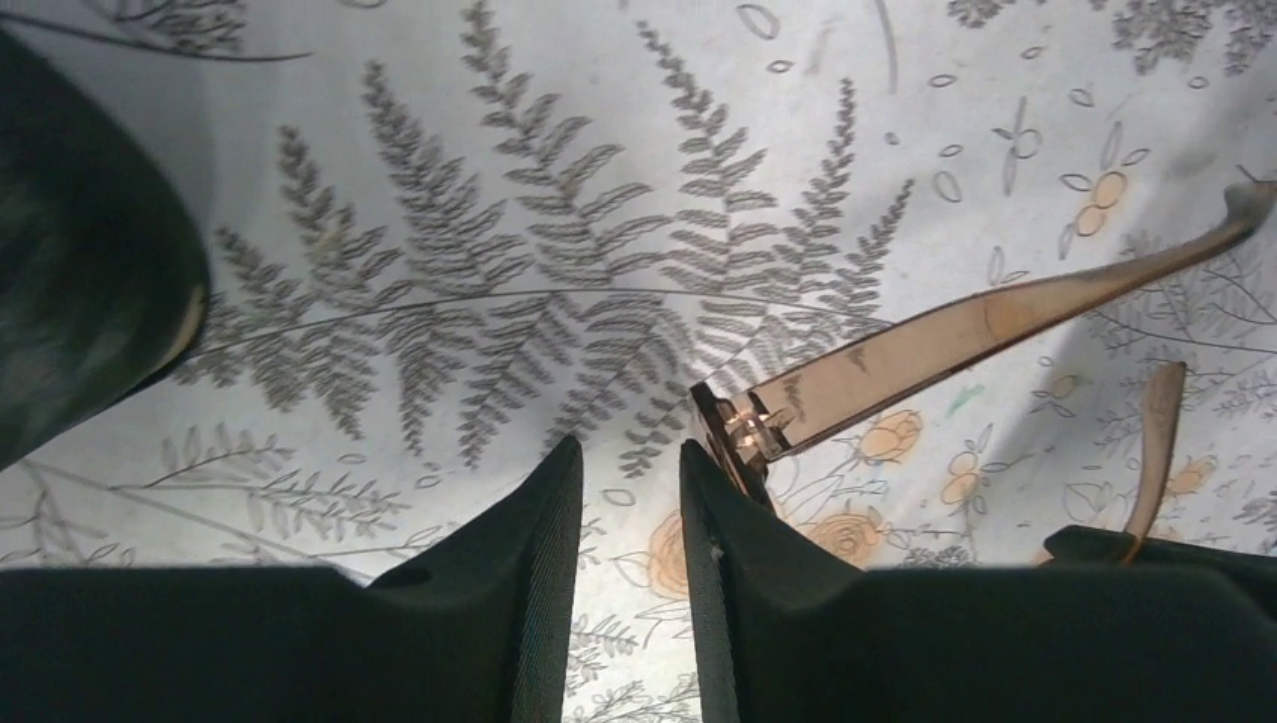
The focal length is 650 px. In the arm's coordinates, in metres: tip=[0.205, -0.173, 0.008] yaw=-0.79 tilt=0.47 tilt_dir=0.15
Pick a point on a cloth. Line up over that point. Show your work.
Cloth: at (556, 207)
Where the gripper would land: (625, 436)
Error right in the image ≈ -0.013 m
Error up in the image ≈ 0.055 m
Image right, in the arm's axes = (cos(yaw), sin(yaw)) = (cos(-0.79), sin(-0.79)) = (0.704, -0.710)
Image up, in the arm's axes = (-sin(yaw), cos(yaw)) = (0.710, 0.704)
Move = error right · image right + error up · image up = -0.013 · (0.704, -0.710) + 0.055 · (0.710, 0.704) = (0.030, 0.048) m
Target = tip + move = (0.205, -0.173) + (0.030, 0.048) = (0.235, -0.125) m
Length of the move = √(0.030² + 0.048²) = 0.057 m
Lined up to begin with (within 0.02 m)? 0.057 ≥ 0.02, so no
